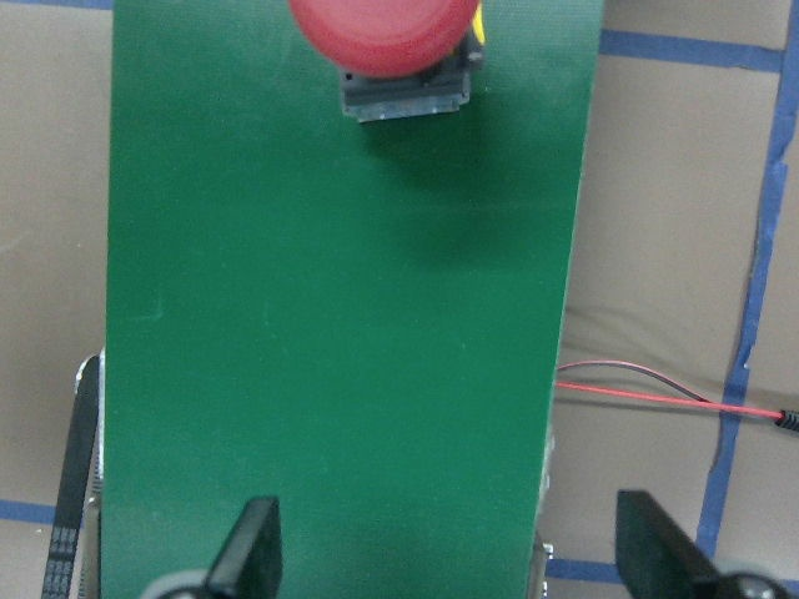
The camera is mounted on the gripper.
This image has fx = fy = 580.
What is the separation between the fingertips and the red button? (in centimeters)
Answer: Approximately 12.0cm.
